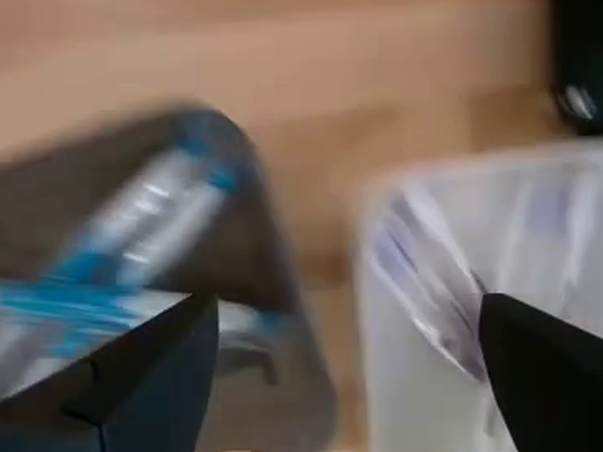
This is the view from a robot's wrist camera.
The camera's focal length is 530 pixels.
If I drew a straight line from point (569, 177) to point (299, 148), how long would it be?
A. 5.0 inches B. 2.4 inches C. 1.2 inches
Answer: A
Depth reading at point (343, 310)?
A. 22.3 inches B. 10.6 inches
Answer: B
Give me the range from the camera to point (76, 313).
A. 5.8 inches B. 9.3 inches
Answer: B
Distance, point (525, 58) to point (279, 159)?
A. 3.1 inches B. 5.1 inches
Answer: B
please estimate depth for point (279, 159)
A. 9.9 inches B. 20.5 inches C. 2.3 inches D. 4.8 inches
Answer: A
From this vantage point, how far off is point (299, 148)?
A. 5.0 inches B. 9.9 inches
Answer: B
